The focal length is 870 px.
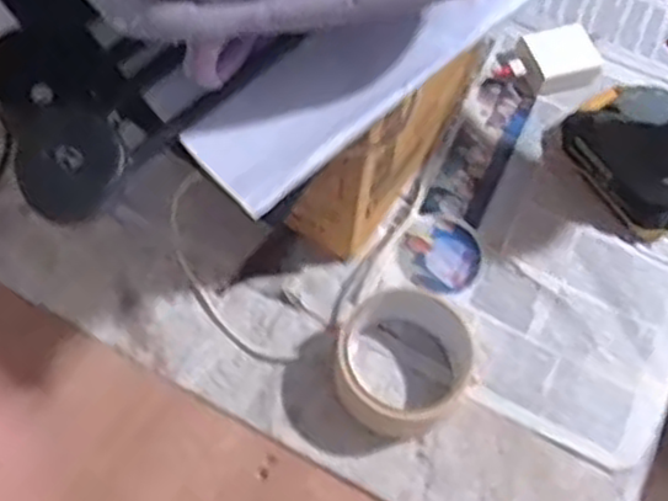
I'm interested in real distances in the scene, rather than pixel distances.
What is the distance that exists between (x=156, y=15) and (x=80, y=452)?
323 mm

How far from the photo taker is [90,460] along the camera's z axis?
56.5cm

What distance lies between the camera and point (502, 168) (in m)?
0.68

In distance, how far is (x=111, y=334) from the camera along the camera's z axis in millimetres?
603

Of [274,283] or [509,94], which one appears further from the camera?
[509,94]

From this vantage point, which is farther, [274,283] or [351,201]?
[274,283]

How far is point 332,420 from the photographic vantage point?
0.59m

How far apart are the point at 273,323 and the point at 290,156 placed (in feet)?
0.77

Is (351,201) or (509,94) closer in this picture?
(351,201)

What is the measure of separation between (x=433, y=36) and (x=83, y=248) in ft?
1.06

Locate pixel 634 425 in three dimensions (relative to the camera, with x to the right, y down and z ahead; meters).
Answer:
(0.201, 0.114, 0.604)

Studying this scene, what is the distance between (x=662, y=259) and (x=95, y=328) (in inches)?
16.26

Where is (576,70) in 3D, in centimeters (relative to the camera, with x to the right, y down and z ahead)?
(20.2, -15.2, 72.0)

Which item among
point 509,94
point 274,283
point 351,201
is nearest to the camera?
point 351,201

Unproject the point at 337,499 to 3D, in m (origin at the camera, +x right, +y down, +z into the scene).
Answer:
(0.001, 0.154, 0.568)

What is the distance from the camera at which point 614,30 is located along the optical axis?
762mm

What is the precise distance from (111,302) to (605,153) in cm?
37.3

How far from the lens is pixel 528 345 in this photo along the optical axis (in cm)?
61.8

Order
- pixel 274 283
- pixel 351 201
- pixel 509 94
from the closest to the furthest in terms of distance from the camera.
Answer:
1. pixel 351 201
2. pixel 274 283
3. pixel 509 94

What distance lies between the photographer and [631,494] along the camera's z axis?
58.8cm

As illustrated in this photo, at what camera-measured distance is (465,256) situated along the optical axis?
642mm

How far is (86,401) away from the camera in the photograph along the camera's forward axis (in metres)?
0.58

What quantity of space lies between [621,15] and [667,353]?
0.32 m
